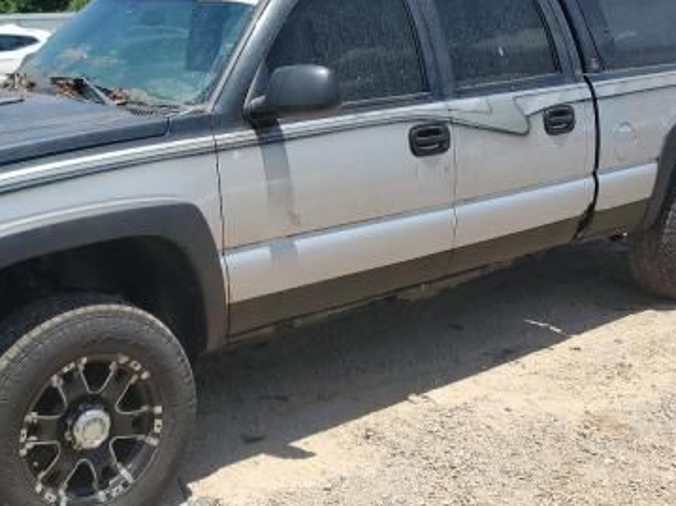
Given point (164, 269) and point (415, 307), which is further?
point (415, 307)

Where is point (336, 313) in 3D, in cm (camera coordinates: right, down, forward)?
(-1, 25, 413)

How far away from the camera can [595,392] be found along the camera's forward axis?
4.71 m

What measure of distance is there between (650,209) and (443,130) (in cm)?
182

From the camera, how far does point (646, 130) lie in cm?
530

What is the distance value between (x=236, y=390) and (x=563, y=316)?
83.7 inches

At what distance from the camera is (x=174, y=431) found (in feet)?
11.3

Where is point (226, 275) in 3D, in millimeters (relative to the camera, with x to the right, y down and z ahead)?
(-408, 83, 3567)

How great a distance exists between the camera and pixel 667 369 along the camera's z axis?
4.99 metres

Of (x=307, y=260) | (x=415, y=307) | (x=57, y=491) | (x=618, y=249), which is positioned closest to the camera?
(x=57, y=491)

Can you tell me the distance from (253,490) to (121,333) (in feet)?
2.95

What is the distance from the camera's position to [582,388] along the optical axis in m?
4.75

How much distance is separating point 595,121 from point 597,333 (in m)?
1.23

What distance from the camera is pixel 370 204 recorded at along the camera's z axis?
398cm

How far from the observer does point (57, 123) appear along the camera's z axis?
3.30 m

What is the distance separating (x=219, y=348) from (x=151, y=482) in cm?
63

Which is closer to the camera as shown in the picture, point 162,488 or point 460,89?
point 162,488

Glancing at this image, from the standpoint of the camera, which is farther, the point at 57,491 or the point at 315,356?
the point at 315,356

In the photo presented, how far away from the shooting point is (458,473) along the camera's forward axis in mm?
3882

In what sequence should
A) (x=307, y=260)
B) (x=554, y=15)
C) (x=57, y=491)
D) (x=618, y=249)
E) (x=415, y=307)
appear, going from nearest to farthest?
(x=57, y=491)
(x=307, y=260)
(x=554, y=15)
(x=415, y=307)
(x=618, y=249)

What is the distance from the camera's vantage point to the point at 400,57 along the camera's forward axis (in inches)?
163

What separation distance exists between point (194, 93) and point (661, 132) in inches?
115

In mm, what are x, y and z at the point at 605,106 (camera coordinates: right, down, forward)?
(1329, -739, 5003)
